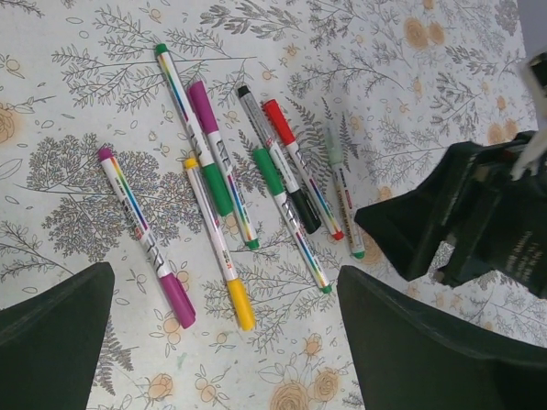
Q: Approach-axis distance from fingertips to the pen caps at 217,188, please. In inches, please.
A: approximately 5.5 in
